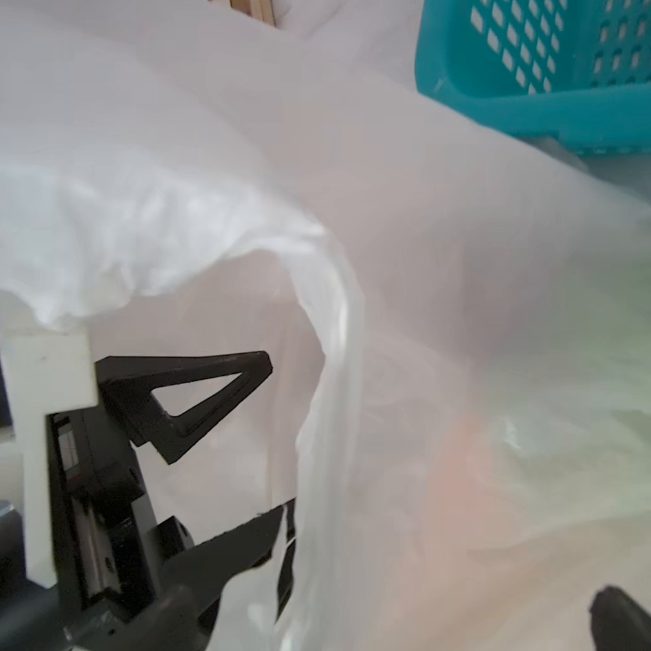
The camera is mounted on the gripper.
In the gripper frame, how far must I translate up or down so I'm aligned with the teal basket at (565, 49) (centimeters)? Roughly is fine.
up by 13
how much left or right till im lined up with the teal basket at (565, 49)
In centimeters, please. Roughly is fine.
right by 10
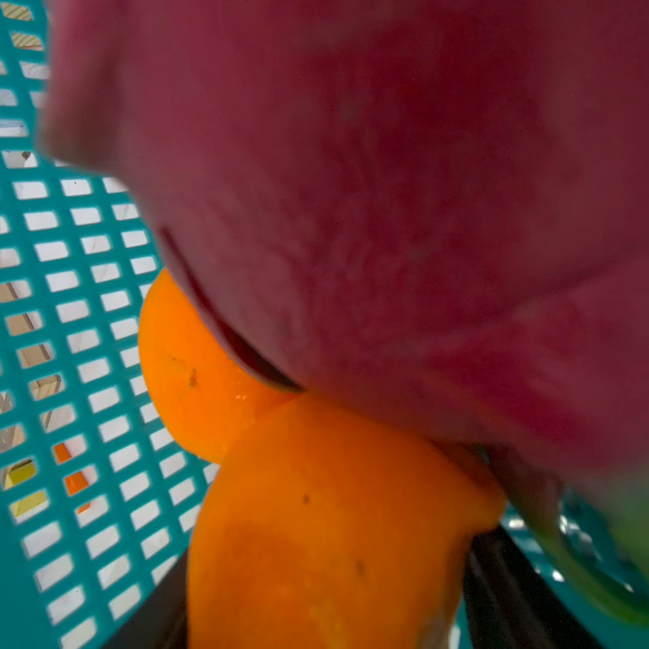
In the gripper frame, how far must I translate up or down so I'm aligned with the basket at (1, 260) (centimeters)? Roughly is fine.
up by 5
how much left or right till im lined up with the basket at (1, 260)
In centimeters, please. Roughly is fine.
left by 11
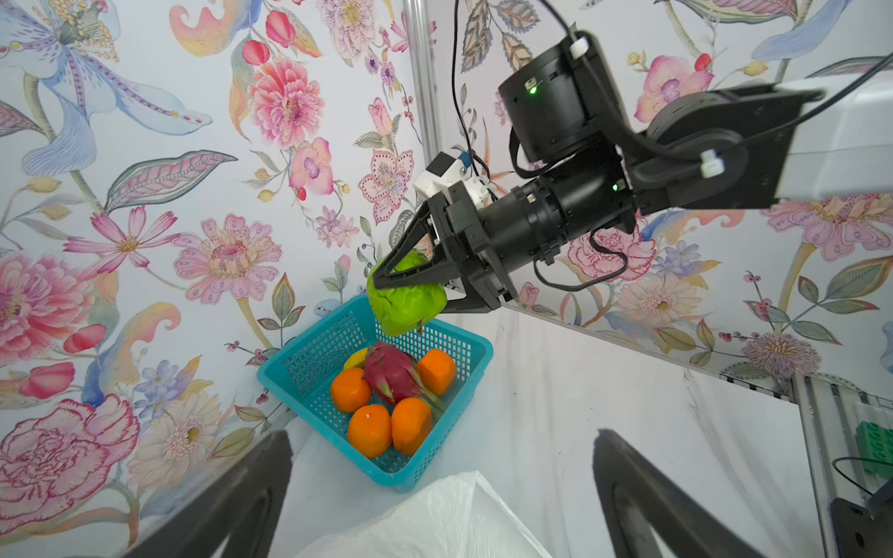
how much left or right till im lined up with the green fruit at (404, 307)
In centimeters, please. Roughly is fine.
left by 3
